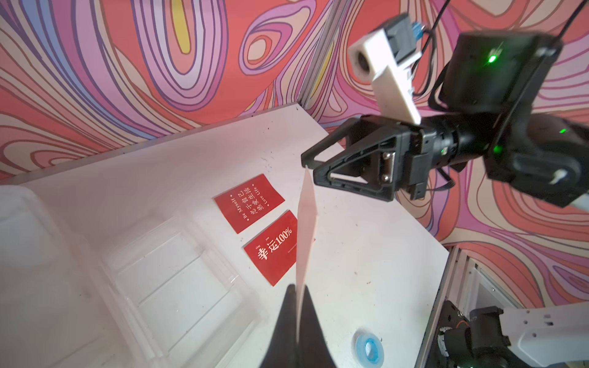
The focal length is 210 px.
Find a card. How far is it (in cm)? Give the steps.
Pixel: (246, 202)
Edge pixels: (225, 216), (270, 184)
Size in the image = sqrt((270 - 225)^2 + (216 - 184)^2) = 55 px
Actual size ≈ 13.9 cm
Distance = focal length * actual size / size in the image = 210 * 13.9 / 55 = 53.1 cm
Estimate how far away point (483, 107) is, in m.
0.194
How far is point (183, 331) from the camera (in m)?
0.322
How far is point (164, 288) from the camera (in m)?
0.343
